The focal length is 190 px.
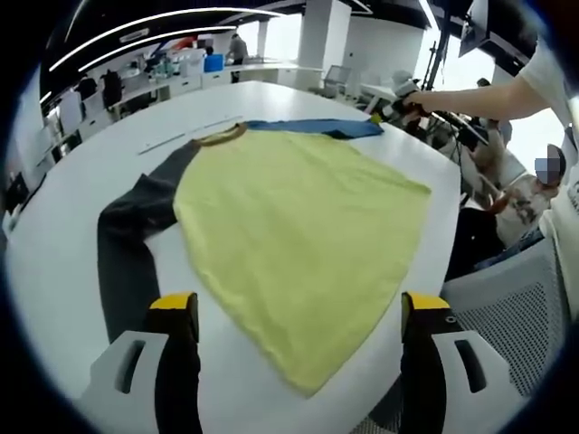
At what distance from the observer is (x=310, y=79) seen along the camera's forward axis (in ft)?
9.341

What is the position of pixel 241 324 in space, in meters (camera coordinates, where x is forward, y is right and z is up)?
(0.143, -0.049, -0.097)

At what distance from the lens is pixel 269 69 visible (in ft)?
7.428

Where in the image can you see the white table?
(54, 244)

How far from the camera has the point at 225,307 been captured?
0.494 ft

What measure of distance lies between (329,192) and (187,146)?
294 mm

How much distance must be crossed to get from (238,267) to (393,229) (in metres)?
0.201

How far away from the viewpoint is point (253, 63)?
3.259m

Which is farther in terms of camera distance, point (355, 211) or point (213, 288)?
point (355, 211)

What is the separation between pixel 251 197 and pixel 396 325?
231mm

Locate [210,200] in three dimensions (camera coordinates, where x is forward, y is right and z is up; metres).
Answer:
(0.237, -0.116, 0.018)

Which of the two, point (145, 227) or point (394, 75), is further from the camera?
point (394, 75)

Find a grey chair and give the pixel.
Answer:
(516, 298)

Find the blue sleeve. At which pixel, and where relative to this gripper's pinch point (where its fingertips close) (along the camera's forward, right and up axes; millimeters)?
(308,127), offset (311, 28, 261)

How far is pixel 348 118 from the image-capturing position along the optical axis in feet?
1.806

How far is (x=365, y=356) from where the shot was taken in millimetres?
128

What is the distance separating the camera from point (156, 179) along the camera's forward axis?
25.1cm

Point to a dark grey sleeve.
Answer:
(127, 244)

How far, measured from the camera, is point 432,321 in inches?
2.69

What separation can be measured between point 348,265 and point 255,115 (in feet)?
1.541
